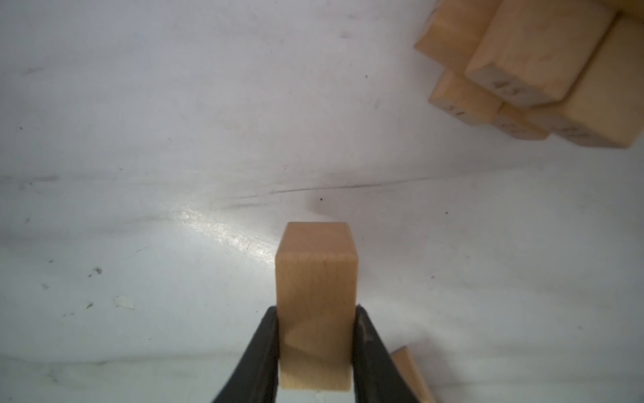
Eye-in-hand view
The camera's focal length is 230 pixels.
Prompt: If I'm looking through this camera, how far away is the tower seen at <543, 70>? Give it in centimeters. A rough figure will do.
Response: Around 7 cm.

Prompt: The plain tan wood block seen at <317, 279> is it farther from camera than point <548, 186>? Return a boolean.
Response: False

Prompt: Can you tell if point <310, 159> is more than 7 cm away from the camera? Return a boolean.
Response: True

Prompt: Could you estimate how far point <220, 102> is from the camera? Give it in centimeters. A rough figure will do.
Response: Around 11 cm.

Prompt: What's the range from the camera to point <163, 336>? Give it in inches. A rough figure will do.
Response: Around 6 in.

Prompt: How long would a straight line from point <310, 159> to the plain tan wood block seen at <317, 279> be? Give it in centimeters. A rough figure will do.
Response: Around 6 cm.

